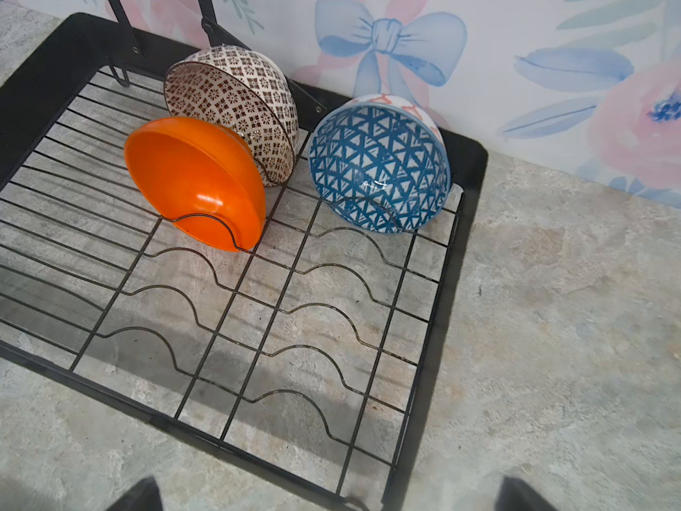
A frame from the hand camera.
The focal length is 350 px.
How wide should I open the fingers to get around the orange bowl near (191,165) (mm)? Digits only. 112
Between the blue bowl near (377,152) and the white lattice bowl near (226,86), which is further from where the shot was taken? blue bowl
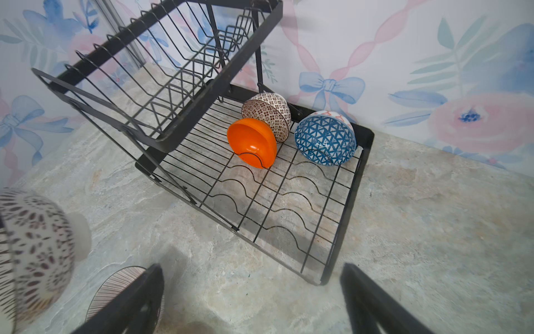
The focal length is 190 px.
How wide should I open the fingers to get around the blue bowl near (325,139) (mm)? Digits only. 109
